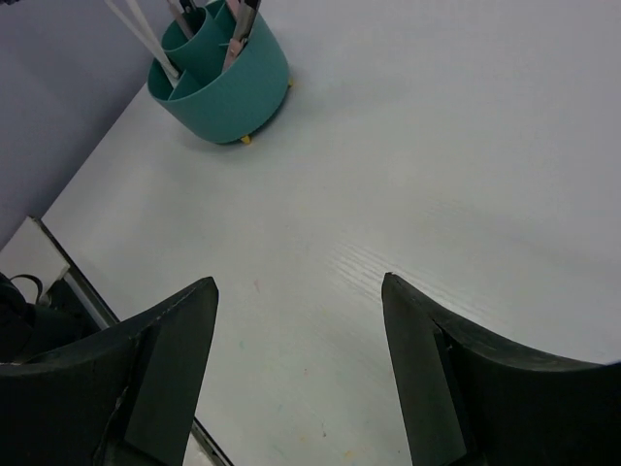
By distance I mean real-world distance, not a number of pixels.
Q1. Distance, the spot at <55, 117> to the spot at <346, 131>? Tell me briefly.
A1. roughly 48.4 cm

Q2. I want to know how far the spot at <483, 14> is from the camera. Tell me briefly.
A2. 38.3 cm.

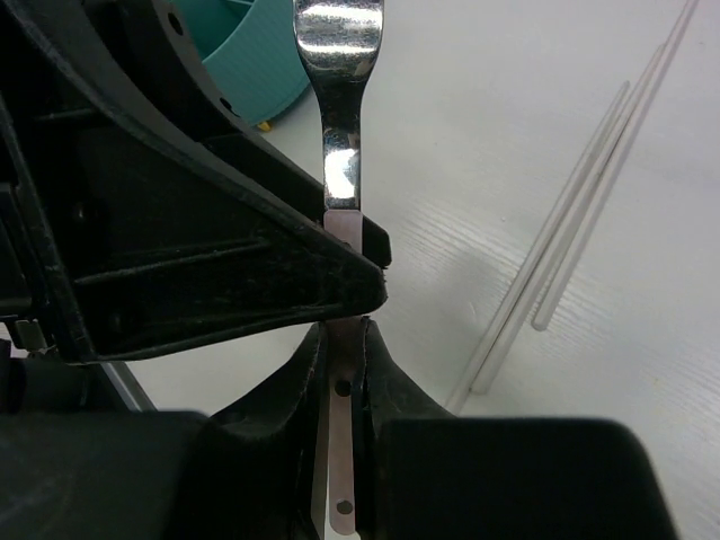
Q3. Distance, the spot at <27, 277> to the spot at <479, 516>? Tell me briefly.
A3. roughly 12.0 cm

Q4. I want to know how far the spot at <312, 250> is from the camera. Tell me briefly.
A4. 11.6 cm.

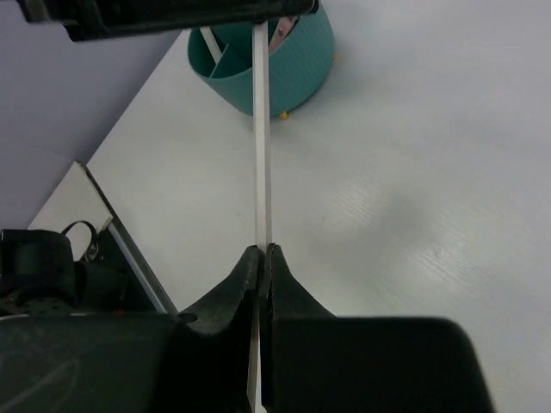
Q5. Distance, the spot at <470, 266> to the spot at <472, 312>? Tell me briefly.
A5. roughly 3.5 cm

Q6. I want to know how far the spot at <517, 52> is from the camera. Tell me briefly.
A6. 29.2 cm.

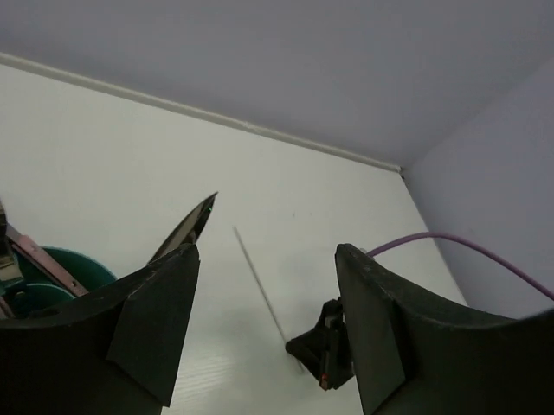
Q7. Distance, the spot at <290, 235> to the spot at <341, 365>? Tell me briefly.
A7. roughly 25.3 cm

Q8. I want to know how far the spot at <290, 235> is from the camera. Tell me briefly.
A8. 58.3 cm.

